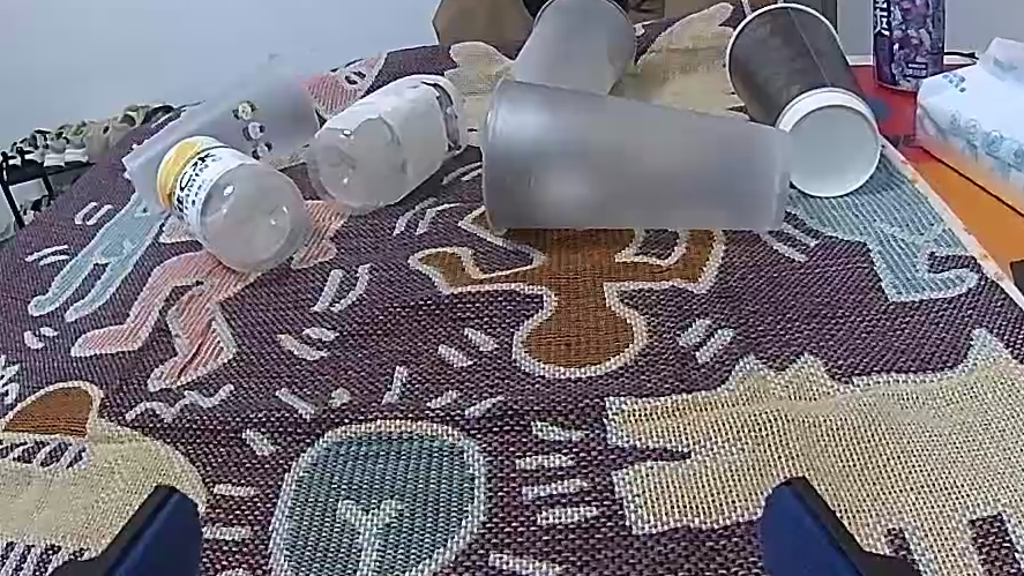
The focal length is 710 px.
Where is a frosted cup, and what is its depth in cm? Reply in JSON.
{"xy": [570, 161], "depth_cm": 34.5}
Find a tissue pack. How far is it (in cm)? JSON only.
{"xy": [1019, 124], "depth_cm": 31.7}
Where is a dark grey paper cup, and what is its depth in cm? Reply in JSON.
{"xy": [789, 72], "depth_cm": 37.7}
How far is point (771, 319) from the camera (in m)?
0.293
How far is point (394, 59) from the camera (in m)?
0.650
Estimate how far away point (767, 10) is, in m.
0.430
